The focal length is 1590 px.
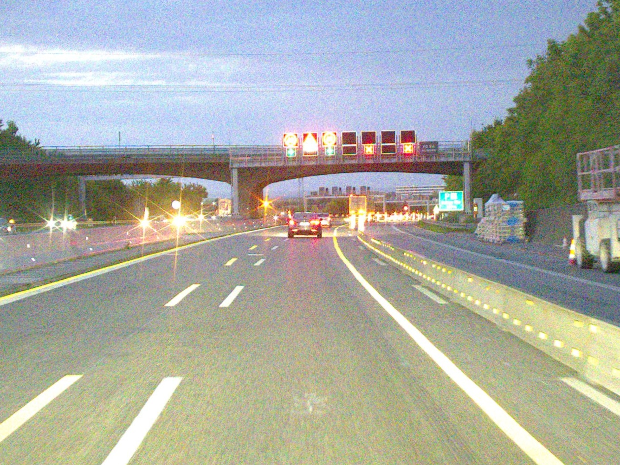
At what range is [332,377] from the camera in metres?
14.5

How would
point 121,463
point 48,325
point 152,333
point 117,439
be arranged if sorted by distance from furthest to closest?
point 48,325 > point 152,333 > point 117,439 > point 121,463

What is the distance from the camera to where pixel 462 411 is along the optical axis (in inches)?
473

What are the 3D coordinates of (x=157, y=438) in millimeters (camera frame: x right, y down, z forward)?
(-1023, 1368, 10645)

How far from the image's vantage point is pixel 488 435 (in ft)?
35.1

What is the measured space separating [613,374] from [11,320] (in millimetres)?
10396

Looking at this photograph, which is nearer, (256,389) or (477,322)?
(256,389)

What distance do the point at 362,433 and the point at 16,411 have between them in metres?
2.77

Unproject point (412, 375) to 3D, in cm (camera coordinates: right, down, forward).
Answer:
(94, 131, 1461)

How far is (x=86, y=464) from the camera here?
9.52 meters

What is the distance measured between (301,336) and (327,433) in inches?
326

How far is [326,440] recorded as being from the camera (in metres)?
10.6

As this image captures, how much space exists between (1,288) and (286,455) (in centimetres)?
1887

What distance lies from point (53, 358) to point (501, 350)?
481 centimetres

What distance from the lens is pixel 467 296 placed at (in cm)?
2585

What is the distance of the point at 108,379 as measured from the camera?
14.2 metres

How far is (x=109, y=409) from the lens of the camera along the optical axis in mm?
12069

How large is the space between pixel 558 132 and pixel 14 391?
2470 inches

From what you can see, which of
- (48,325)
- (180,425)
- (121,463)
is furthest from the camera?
(48,325)

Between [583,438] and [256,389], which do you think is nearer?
[583,438]

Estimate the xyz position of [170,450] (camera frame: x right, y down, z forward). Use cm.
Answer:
(-89, 138, 1012)

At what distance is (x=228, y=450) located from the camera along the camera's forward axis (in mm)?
10102

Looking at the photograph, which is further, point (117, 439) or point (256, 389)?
point (256, 389)
